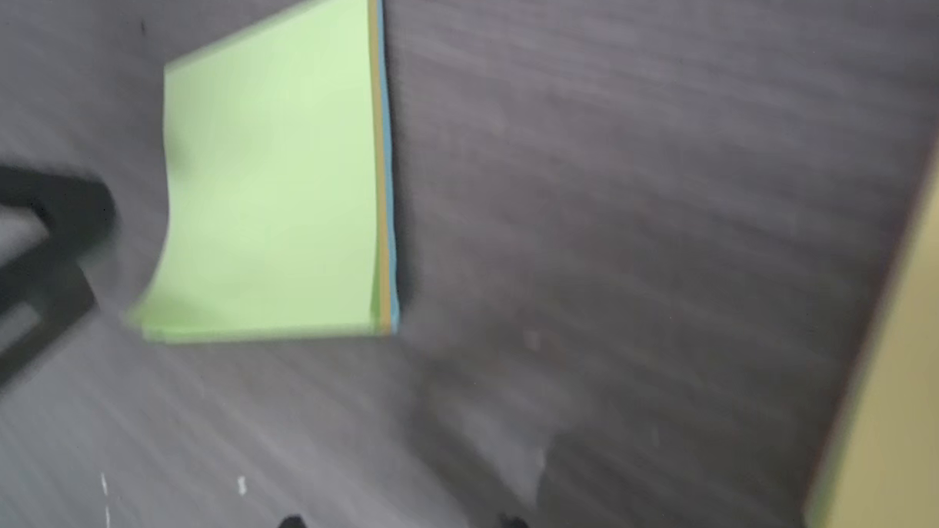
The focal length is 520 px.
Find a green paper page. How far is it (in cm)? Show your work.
Location: (275, 260)
Edges: (252, 27), (261, 338)
Size in pixels = sqrt((261 - 252)^2 + (338 - 27)^2) = 311 px
Actual size: about 8.0 cm
Depth = focal length * actual size / size in pixels = 520 * 8.0 / 311 = 13.4 cm
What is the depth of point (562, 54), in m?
0.103
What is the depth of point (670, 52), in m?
0.093
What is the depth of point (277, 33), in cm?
14.0
